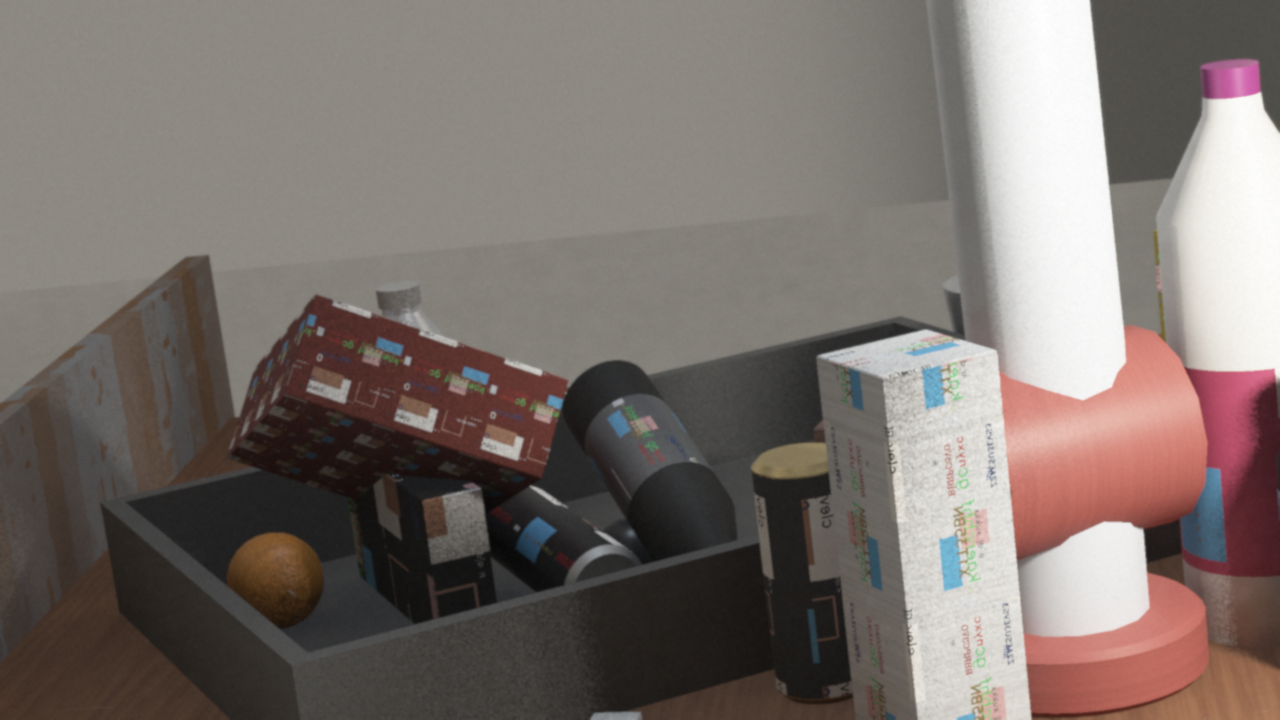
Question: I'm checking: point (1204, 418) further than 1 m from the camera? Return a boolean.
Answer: True

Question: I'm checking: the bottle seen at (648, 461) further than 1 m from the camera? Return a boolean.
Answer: True

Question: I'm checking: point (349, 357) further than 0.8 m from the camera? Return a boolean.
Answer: True

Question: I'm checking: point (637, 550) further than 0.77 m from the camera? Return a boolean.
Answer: True

